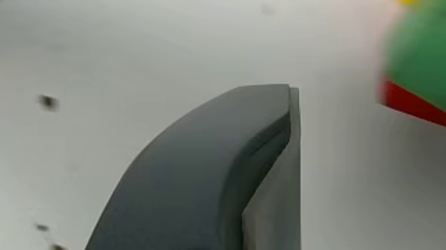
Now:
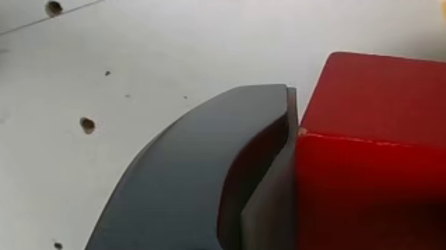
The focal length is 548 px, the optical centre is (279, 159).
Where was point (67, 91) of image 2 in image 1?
[24, 71]
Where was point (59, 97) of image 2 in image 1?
[17, 78]
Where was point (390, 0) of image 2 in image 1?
out of view
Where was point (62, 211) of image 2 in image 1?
[39, 193]
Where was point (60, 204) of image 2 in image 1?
[37, 186]
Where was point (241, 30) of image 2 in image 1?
out of view
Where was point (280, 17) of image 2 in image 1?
out of view
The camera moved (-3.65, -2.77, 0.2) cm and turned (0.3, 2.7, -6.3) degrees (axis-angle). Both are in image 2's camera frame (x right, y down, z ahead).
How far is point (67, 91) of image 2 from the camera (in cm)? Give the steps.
Same point in image 1: (24, 71)
Lens distortion: small
With the camera's turn undone = (24, 71) rotated by (-0.3, -2.7, 6.3) degrees = (4, 42)
Disparity in x = 4 - 67 = -63 px
Pixels from centre = 4 - 279 = -275 px
Depth = (focal length * move right - pixels from centre * move ahead) / disparity = (548 * (-3.65) - (-275) * 0.2) / (-63) = (-2000.2 - (-55)) / (-63) = -1945.2 / (-63) = 30.9 cm
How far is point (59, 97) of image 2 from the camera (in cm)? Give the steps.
Same point in image 1: (17, 78)
Lens distortion: small
With the camera's turn undone = (17, 78) rotated by (-0.3, -2.7, 6.3) degrees = (-4, 49)
Disparity in x = -4 - 59 = -63 px
Pixels from centre = -4 - 279 = -283 px
Depth = (focal length * move right - pixels from centre * move ahead) / disparity = (548 * (-3.65) - (-283) * 0.2) / (-63) = (-2000.2 - (-56.6)) / (-63) = -1943.6 / (-63) = 30.9 cm
